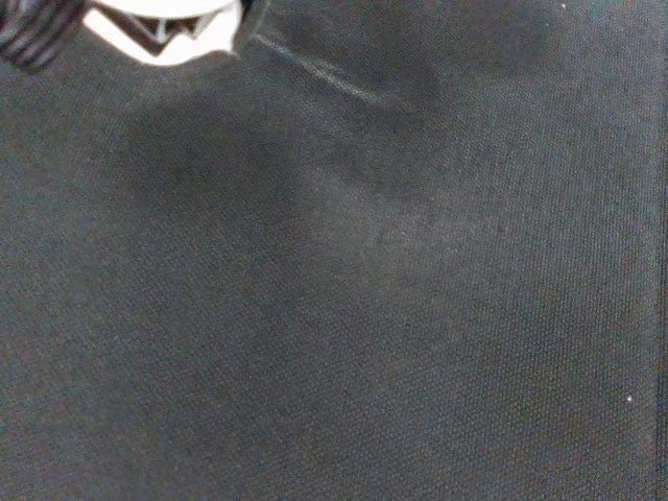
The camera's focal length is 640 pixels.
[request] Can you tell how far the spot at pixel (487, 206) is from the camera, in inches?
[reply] Approximately 5.3 inches
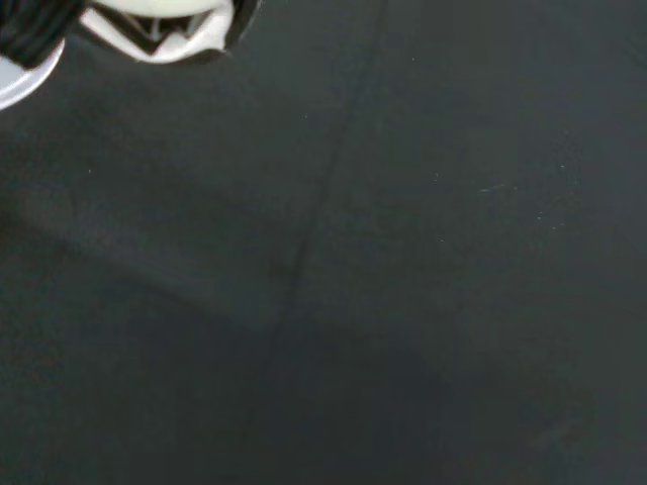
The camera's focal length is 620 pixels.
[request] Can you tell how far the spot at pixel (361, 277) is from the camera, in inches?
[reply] Approximately 14.9 inches
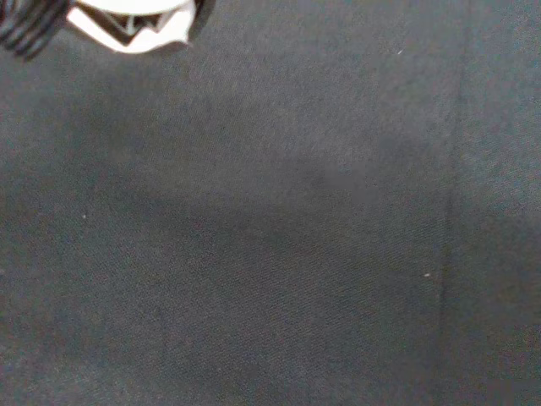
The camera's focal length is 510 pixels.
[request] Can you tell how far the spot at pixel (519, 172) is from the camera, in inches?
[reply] Approximately 7.9 inches
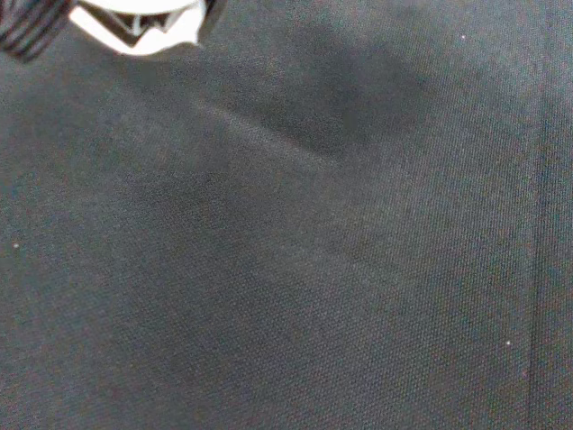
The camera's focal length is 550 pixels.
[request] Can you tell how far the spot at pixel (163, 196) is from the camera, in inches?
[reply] Approximately 5.6 inches
